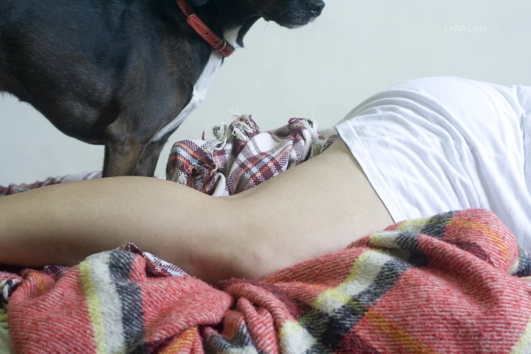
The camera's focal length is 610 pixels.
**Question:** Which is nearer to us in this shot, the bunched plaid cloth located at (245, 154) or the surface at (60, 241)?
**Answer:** The surface at (60, 241).

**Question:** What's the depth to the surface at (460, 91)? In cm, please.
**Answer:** It's roughly 99.9cm from the lens.

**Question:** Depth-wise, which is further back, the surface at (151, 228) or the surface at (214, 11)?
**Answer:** It would be the surface at (214, 11).

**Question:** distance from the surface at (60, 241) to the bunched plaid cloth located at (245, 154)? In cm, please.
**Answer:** Approximately 36.0cm.

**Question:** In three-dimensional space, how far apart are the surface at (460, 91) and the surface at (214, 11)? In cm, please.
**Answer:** Estimated: 65.3cm.

